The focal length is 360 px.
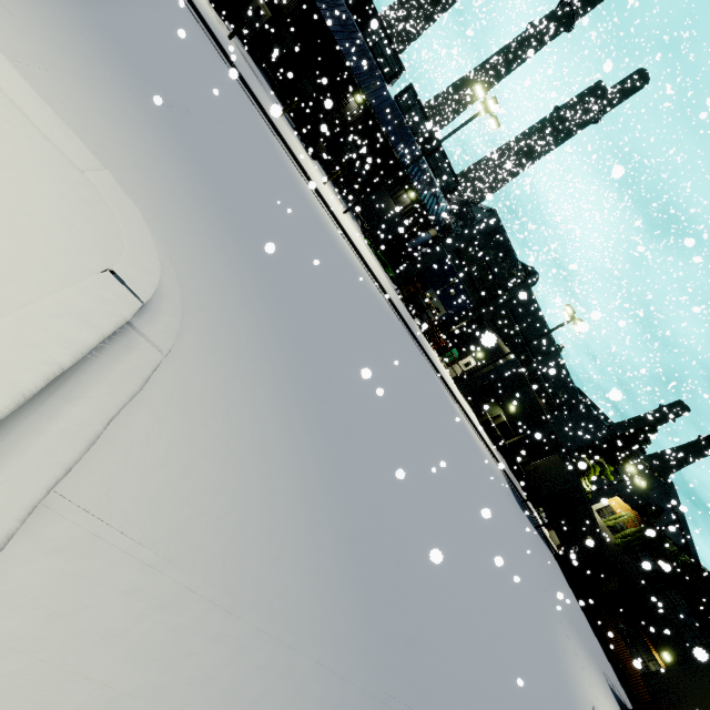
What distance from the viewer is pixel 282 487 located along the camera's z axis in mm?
3426

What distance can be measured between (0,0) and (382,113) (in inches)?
1178

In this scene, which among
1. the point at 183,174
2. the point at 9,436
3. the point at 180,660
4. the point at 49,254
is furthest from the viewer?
the point at 183,174

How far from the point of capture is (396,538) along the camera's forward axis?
5.02 meters

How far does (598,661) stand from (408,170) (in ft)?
110

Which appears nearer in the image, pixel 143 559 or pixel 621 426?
pixel 143 559

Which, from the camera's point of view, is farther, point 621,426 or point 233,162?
point 621,426

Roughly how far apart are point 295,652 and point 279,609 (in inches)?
11.8

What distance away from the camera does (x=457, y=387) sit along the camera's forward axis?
28.4 m

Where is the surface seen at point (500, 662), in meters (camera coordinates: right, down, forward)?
(2.47, 5.21, 6.01)

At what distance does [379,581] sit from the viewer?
4.06m

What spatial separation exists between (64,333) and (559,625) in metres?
17.7

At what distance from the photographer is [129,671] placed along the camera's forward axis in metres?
1.71

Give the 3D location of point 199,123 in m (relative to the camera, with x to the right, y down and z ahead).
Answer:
(-3.18, -4.71, 7.23)

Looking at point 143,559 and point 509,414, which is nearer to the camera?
point 143,559

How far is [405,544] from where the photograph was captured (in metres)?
5.18

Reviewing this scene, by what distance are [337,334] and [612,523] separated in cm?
3928

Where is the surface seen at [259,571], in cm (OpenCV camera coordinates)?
(-73, 164, 268)

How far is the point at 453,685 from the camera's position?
4.27 metres

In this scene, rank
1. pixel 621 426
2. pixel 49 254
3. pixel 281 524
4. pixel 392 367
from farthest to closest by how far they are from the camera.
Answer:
pixel 621 426 → pixel 392 367 → pixel 281 524 → pixel 49 254

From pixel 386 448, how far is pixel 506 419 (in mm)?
27179

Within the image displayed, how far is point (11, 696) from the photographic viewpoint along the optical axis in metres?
1.37

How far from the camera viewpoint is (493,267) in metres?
32.1
